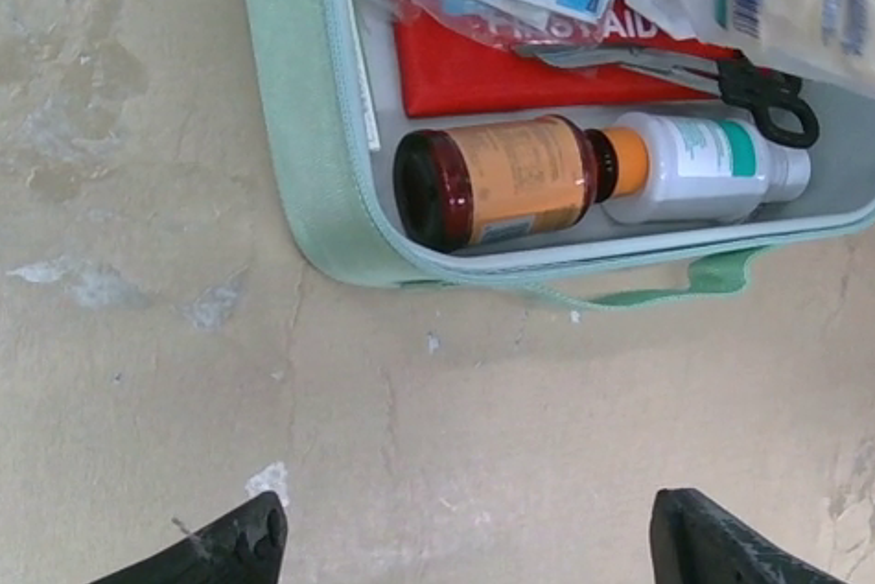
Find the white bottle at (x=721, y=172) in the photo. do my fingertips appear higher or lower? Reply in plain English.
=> In the photo, the fingertips appear lower than the white bottle at (x=721, y=172).
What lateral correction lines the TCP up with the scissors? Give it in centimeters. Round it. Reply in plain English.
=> Approximately 11 cm right.
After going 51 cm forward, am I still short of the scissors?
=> No
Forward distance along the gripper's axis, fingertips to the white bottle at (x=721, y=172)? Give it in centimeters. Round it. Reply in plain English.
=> About 21 cm.
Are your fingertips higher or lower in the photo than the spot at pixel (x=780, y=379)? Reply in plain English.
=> In the photo, the fingertips appear lower than the spot at pixel (x=780, y=379).
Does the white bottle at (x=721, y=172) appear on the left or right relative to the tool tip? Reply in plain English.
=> Pretty sure it's right.
